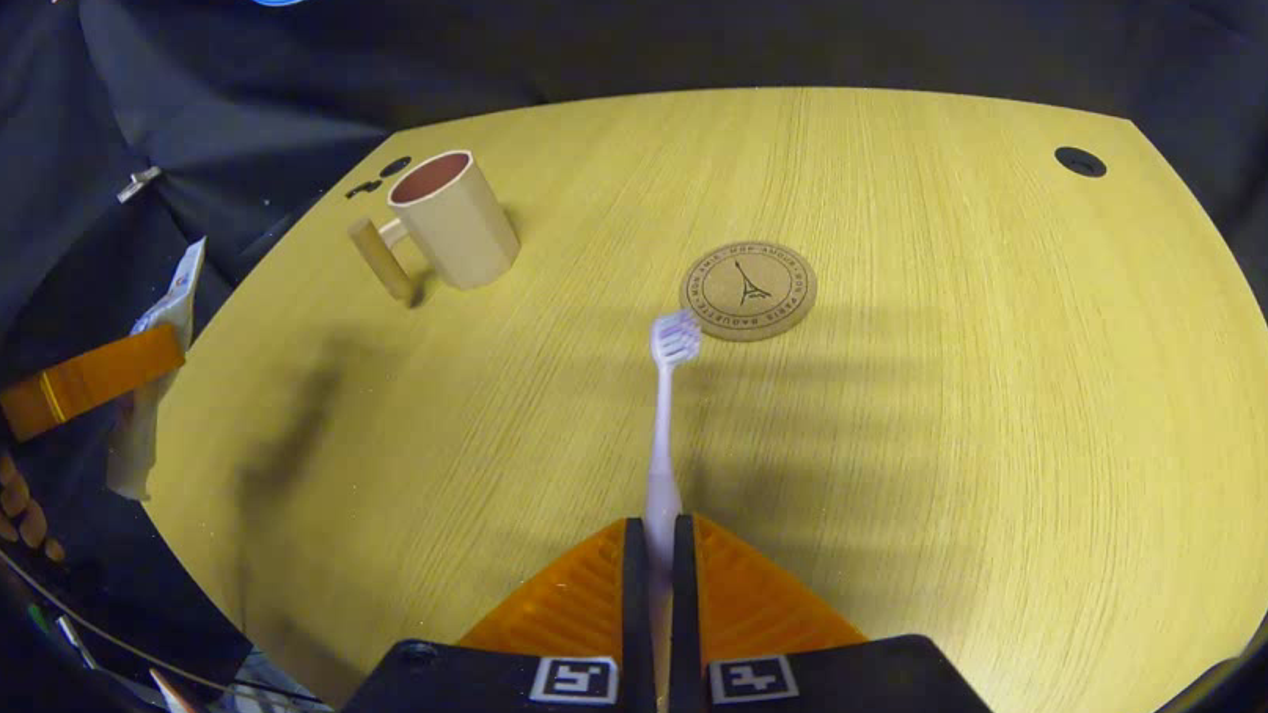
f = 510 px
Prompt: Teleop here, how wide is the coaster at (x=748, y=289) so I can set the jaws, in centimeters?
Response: About 9.0 cm, judging by the image.

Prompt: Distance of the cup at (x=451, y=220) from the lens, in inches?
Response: Somewhere near 14.2 in.

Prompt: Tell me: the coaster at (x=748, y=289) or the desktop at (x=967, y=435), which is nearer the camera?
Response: I'd say the desktop.

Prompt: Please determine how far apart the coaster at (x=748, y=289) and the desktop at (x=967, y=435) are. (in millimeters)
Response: approx 181 mm

